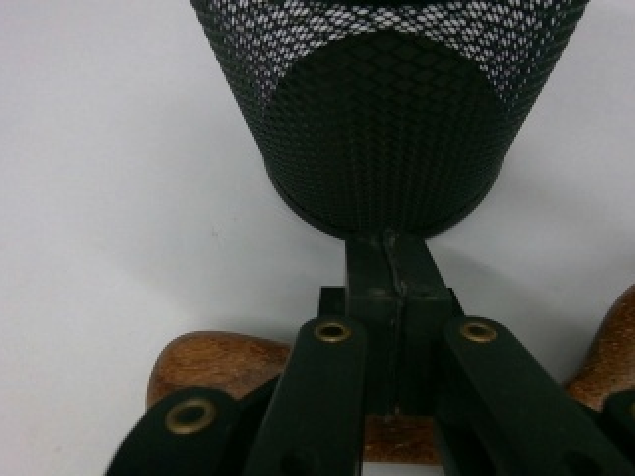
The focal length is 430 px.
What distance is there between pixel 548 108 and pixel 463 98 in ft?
0.278

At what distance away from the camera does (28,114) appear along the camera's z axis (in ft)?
0.561

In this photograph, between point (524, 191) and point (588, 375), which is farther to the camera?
point (524, 191)

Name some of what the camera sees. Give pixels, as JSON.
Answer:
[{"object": "mesh cup", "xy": [385, 110]}]

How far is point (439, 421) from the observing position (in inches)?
2.85

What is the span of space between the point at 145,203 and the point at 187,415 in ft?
0.362

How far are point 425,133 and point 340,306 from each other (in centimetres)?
4.0

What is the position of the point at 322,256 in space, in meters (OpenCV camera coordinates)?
(0.002, 0.006, 0.137)

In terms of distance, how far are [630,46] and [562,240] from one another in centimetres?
8.3

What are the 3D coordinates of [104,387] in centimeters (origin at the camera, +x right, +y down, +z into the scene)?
(-6.3, 4.5, 13.2)

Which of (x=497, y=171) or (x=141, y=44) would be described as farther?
(x=141, y=44)

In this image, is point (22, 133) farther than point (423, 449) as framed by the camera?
Yes

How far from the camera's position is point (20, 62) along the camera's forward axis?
18.0cm

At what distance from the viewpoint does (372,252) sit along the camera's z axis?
0.296 feet

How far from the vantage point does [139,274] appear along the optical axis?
14.3 cm

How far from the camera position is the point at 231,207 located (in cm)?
14.7

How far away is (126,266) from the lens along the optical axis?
0.144 metres

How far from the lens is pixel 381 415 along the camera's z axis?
0.077 metres
